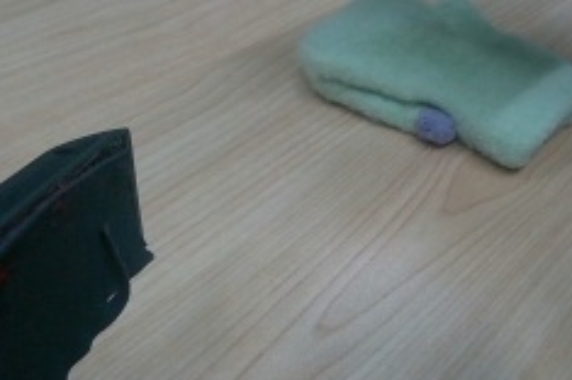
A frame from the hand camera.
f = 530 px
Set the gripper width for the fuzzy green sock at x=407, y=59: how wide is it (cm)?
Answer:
10.5 cm, roughly.
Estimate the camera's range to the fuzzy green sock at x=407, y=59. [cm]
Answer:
Roughly 21.1 cm from the viewpoint.
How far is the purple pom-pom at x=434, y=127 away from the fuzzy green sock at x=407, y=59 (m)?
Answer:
My estimate is 0.032 m.
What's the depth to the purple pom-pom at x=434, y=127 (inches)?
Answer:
It's 7.8 in away.
